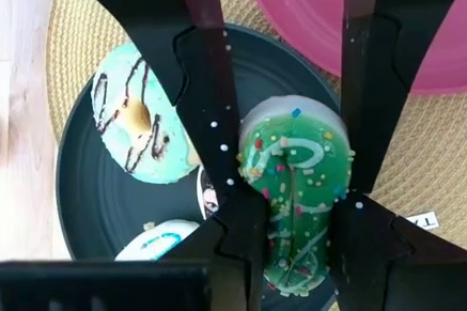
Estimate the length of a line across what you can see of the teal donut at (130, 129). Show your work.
Physical size: about 7.9 cm
Edge pixels: (102, 62), (171, 182)
Size in pixels = sqrt((171 - 102)^2 + (182 - 62)^2) = 138 px
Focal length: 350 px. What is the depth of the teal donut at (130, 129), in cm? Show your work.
Distance from the camera = focal length * physical size / size in pixels = 350 * 7.9 / 138 = 20.0 cm
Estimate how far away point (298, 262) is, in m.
0.088
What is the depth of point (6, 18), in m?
0.278
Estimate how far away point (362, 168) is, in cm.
8.6
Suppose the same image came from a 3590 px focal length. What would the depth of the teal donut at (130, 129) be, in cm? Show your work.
Distance from the camera = focal length * physical size / size in pixels = 3590 * 7.9 / 138 = 205.5 cm
